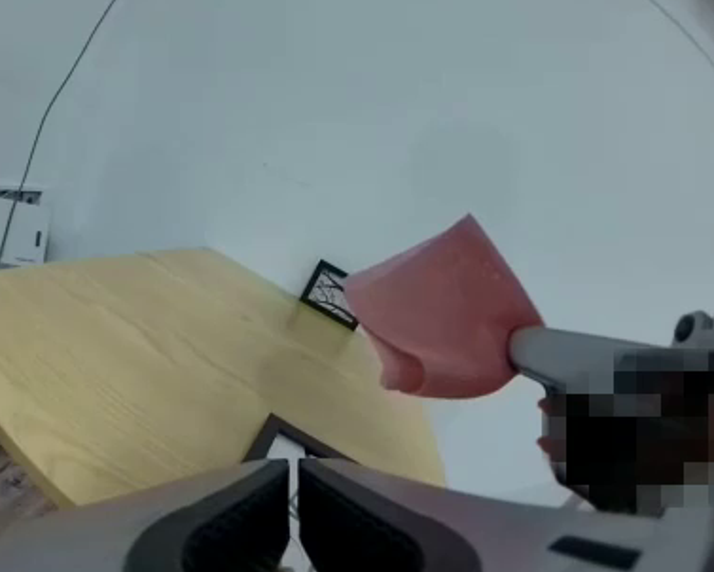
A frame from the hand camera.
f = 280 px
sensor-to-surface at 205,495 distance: 66mm
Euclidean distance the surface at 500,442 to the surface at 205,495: 817mm
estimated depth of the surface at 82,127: 576mm
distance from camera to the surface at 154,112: 585mm
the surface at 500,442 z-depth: 675mm
